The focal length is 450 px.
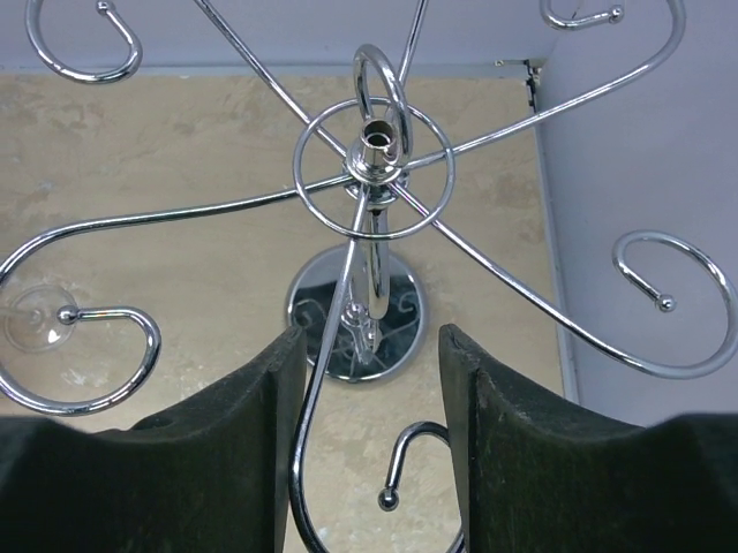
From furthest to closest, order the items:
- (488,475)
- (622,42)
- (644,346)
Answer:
1. (622,42)
2. (644,346)
3. (488,475)

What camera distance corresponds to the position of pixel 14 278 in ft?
1.510

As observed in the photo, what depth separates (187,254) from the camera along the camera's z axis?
47.6 cm

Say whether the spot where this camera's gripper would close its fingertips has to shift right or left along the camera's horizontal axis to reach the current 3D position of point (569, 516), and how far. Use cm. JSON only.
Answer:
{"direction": "right", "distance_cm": 2.5}

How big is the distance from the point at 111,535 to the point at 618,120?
49.5cm

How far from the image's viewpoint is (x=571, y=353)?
0.481 m

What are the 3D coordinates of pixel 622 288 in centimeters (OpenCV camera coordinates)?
(23.2, 0.6, 42.4)

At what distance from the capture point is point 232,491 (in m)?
0.068

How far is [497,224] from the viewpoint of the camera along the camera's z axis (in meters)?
0.504

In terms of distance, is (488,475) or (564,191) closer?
(488,475)

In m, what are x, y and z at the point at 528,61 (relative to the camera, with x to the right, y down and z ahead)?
(0.194, -0.282, 0.571)

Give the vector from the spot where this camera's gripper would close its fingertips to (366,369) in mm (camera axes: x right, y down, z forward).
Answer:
(-9, 69, 295)

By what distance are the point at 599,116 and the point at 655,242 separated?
0.523 feet

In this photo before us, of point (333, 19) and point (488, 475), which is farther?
point (333, 19)

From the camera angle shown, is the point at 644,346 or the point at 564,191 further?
the point at 564,191

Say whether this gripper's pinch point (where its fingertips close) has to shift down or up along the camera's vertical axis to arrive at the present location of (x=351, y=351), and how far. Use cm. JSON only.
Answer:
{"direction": "down", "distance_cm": 5.3}

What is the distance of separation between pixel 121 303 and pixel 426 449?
13.44 inches

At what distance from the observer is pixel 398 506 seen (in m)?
0.429

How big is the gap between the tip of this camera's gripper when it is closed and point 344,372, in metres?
0.304

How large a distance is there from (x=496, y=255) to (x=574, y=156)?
144mm

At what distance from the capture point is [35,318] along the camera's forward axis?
0.451 m

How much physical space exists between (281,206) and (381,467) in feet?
0.946

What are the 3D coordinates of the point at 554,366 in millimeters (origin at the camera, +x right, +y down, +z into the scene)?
(185, 88, 470)

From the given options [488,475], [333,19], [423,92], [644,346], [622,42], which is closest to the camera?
[488,475]

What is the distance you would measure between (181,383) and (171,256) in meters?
0.133

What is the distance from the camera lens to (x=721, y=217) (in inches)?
12.28

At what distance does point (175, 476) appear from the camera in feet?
0.168
